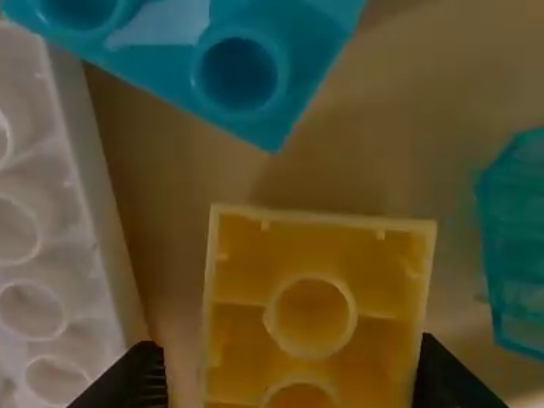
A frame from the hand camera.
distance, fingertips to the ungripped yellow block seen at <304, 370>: 16 millimeters
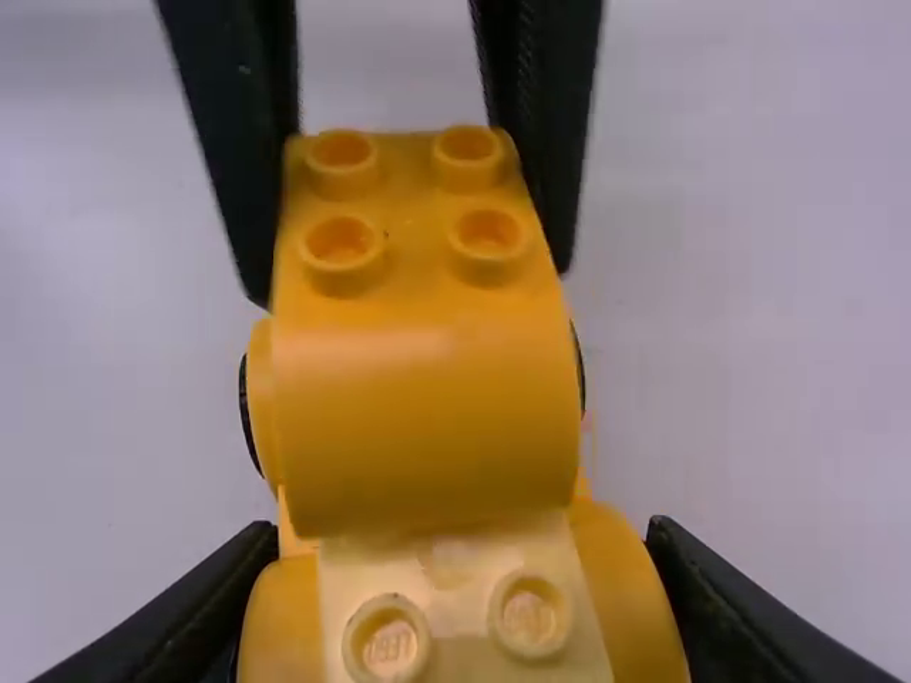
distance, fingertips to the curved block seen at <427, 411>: 43 millimeters
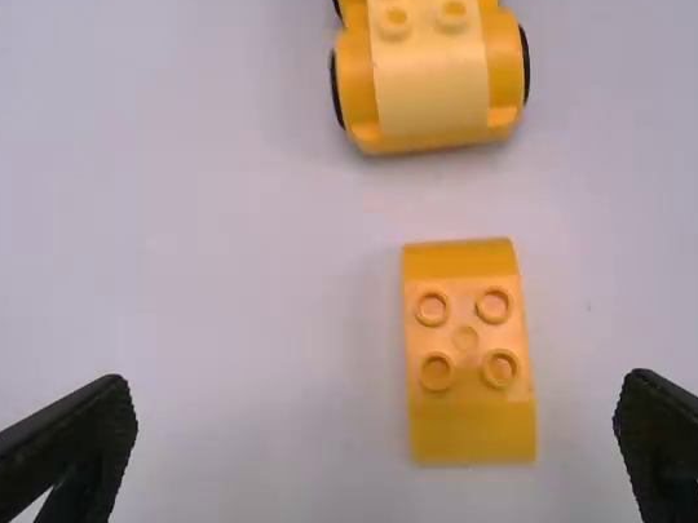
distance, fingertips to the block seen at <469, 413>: 39 millimeters
